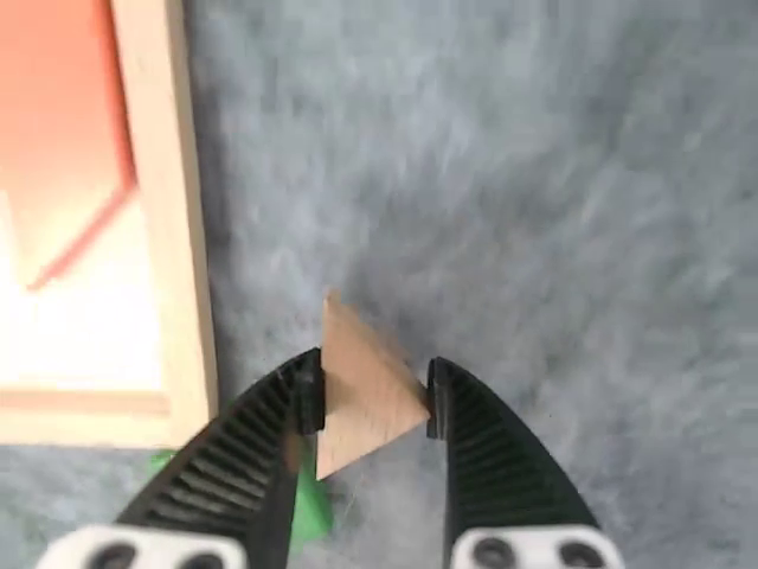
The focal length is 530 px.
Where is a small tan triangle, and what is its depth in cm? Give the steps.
Position in the image: (374, 396)
Edges: (326, 385), (423, 390)
Span in the image = √((423 − 326)² + (390 − 385)²) = 97 px
Real span ≈ 2.1 cm
Depth = focal length × real span ÷ span in the image = 530 × 2.1 ÷ 97 = 11.5 cm
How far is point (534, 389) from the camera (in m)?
0.13
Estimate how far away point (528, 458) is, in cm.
9.3
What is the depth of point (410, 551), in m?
0.15
